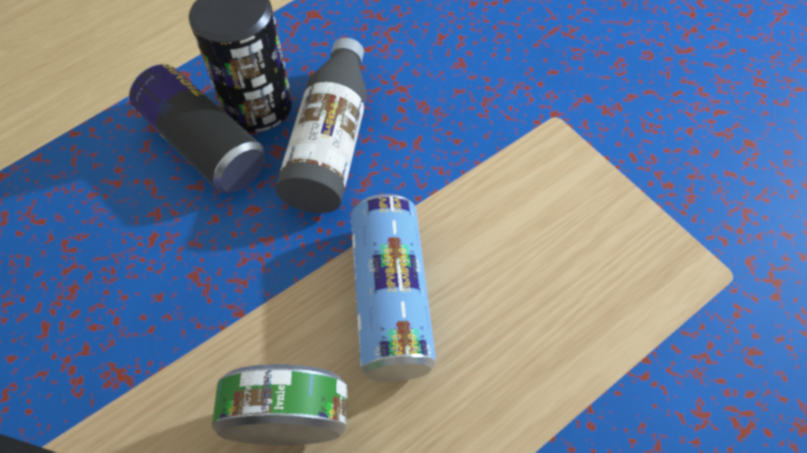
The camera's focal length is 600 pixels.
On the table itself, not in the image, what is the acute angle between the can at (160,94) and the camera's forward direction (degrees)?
48 deg.
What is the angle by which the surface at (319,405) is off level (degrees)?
42 deg.
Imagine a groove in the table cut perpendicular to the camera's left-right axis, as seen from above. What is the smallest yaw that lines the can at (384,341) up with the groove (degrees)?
8 deg.
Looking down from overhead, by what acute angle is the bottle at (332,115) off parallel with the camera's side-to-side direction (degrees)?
81 deg.
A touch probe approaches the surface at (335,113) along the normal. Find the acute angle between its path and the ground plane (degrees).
68 deg.
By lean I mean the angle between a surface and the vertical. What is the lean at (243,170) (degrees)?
0 deg.
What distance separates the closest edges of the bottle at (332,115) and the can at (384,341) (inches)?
0.6 inches.
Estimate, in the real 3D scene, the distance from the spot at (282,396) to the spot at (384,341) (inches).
3.2 inches.
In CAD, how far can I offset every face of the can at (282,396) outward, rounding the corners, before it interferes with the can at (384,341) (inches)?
0.7 inches.
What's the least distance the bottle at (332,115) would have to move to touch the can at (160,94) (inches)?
0.8 inches.
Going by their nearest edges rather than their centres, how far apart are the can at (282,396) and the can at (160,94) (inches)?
6.6 inches.
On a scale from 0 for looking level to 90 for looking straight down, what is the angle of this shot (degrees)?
62 deg.
